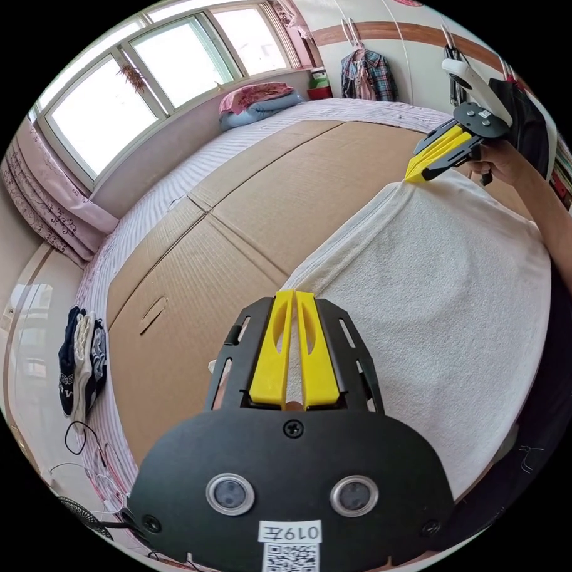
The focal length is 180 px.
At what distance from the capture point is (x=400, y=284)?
10.19 inches

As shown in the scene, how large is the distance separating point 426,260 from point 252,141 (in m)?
1.371

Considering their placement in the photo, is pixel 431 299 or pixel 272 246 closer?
pixel 431 299

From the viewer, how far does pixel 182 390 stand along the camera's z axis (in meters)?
0.302

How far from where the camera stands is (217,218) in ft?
1.856

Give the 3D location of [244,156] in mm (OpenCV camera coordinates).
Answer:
(-236, -729, 823)

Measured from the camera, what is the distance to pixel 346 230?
34.6 cm

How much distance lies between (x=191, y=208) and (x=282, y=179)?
44.1cm

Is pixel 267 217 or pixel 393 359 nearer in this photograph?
pixel 393 359

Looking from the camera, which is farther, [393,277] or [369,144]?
[369,144]

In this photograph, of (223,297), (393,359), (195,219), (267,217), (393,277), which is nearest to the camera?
(393,359)

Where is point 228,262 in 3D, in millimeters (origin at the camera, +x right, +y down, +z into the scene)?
(-147, -61, 435)

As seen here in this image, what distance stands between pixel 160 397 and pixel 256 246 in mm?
447

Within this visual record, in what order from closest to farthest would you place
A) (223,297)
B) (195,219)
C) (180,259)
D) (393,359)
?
1. (393,359)
2. (223,297)
3. (180,259)
4. (195,219)

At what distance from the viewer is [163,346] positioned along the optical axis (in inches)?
14.83

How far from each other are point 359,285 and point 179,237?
657 millimetres

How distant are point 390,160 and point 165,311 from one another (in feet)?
2.828

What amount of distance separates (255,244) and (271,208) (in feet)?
0.442

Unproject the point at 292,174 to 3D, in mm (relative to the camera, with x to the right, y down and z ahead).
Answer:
(21, -395, 555)

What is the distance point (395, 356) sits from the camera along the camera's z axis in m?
0.212

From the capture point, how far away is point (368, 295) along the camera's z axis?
26.7cm

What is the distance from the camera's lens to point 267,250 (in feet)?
1.334

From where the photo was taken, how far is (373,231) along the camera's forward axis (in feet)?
1.044
